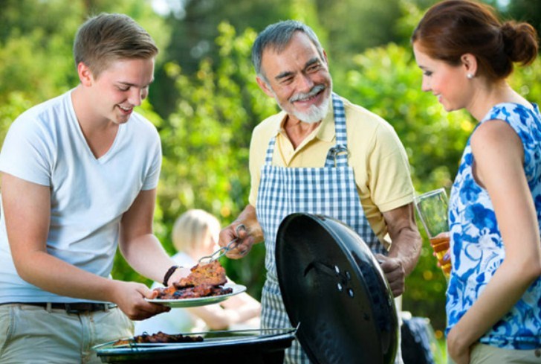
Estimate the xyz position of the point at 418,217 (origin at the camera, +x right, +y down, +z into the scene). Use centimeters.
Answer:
(47, 11, 254)

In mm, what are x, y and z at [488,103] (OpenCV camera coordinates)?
(594, -213, 2158)

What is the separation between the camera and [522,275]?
1.96 metres

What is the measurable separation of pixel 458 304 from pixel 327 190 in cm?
88

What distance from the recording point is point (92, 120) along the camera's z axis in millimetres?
2854

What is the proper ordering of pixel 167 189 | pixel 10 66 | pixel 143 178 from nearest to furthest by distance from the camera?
1. pixel 143 178
2. pixel 167 189
3. pixel 10 66

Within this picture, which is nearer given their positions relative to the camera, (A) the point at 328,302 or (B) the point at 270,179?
(A) the point at 328,302

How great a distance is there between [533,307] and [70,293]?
4.89 feet

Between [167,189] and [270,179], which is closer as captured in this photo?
[270,179]

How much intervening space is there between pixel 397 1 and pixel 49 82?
7713mm

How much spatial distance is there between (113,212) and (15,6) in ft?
29.2

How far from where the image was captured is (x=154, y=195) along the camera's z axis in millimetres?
3164

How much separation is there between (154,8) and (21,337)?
11712mm

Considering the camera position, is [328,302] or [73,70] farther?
[73,70]

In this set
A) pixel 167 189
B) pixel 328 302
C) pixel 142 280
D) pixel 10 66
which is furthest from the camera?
pixel 10 66

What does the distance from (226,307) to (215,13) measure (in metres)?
11.3

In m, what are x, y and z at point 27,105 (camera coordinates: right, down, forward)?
(-2.24, -0.70, 7.28)

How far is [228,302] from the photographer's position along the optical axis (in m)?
5.20

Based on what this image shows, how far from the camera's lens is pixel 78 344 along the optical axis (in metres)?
2.79

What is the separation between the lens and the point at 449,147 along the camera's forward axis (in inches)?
293

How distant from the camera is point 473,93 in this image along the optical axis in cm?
217

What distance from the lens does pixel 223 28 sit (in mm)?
7695

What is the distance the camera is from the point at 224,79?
7688 millimetres
